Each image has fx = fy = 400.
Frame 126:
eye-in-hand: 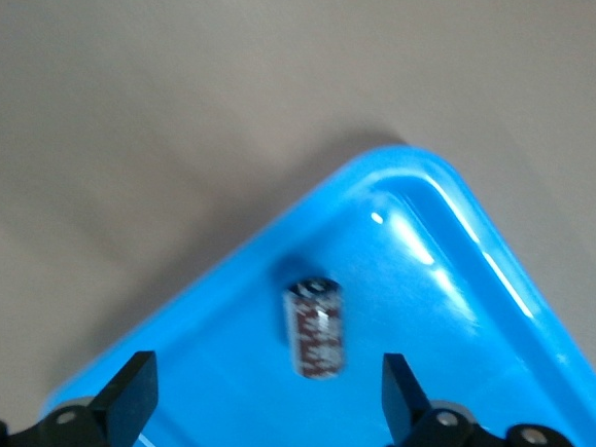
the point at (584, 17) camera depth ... 20.0 cm
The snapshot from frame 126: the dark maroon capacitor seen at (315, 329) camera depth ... 20.2 cm
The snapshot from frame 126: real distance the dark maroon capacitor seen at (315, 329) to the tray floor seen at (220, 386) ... 8.1 cm
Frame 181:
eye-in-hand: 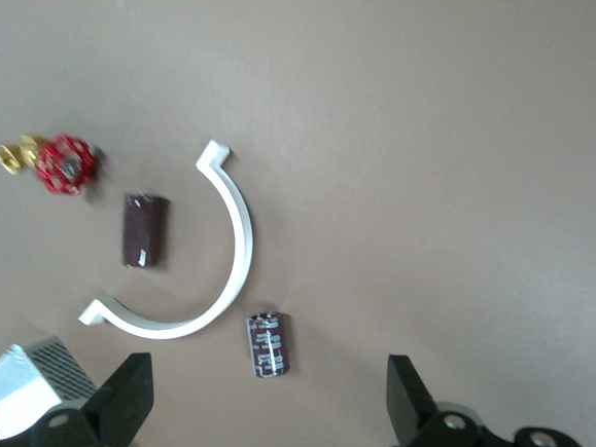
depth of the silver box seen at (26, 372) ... 34.0 cm
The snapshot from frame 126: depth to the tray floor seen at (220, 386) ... 23.9 cm
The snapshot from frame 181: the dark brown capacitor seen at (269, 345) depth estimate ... 31.3 cm
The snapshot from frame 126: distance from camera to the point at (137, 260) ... 22.4 cm
